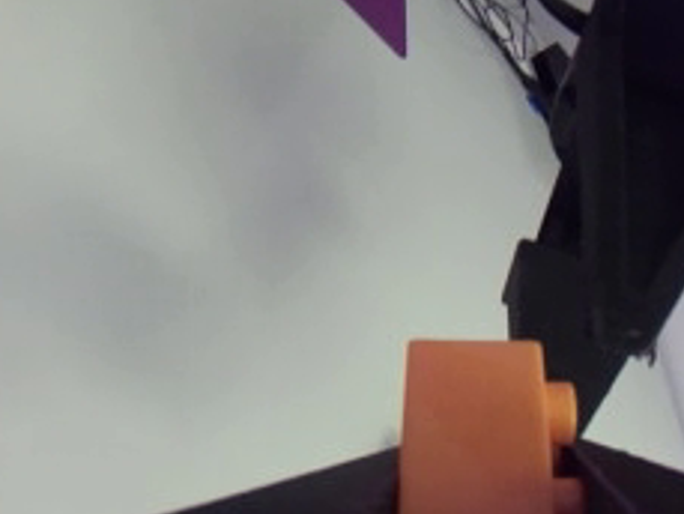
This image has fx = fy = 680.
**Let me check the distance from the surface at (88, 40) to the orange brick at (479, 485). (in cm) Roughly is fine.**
27 cm

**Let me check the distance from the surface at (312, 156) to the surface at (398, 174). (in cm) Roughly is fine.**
10 cm

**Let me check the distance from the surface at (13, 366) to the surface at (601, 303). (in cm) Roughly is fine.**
18 cm

